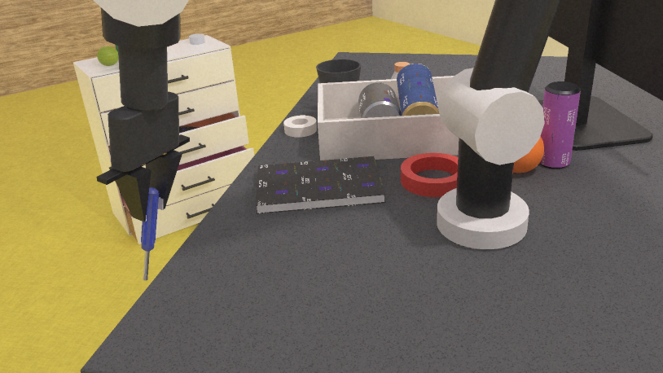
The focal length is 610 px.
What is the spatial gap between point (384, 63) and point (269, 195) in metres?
0.71

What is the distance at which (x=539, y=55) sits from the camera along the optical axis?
0.72m

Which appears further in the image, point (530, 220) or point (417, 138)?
point (417, 138)

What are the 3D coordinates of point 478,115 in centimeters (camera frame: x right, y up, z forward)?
(17.3, 8.4, 71.4)

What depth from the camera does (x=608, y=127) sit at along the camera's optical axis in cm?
109.7

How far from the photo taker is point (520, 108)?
72.0 cm

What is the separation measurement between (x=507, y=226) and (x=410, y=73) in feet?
1.37

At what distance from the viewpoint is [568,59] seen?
1.10 metres

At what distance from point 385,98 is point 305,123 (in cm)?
18.3

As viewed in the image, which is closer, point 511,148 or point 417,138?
point 511,148

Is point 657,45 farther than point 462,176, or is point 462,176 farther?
point 657,45

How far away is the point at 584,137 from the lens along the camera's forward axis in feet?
3.50

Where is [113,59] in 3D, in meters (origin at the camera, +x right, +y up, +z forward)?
(-0.740, 0.433, 2.085)

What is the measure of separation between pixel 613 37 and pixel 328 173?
52.4 centimetres

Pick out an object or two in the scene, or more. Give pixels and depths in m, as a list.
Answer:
- book (318, 185): 0.957 m
- monitor (630, 45): 0.958 m
- screwdriver (149, 228): 0.704 m

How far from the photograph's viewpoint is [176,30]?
1.948 ft

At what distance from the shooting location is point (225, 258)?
82.3 cm

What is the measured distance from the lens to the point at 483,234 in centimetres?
78.8
